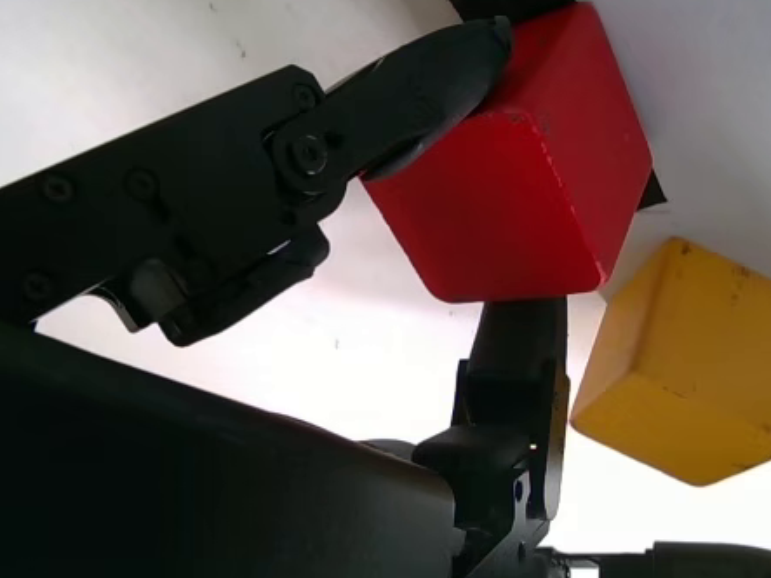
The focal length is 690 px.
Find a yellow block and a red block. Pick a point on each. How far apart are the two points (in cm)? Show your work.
Yellow block: at (690, 387), depth: about 17.7 cm
Red block: at (516, 208), depth: about 13.8 cm
Offset in the image plane: about 6.6 cm
Depth offset = 17.7 - 13.8 = 3.9 cm
Distance = sqrt(offset in the image plane^2 + depth offset^2) = sqrt(6.6^2 + 3.9^2) = 7.7 cm
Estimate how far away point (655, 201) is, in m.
0.192
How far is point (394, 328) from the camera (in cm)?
31.5
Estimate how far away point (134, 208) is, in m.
0.081
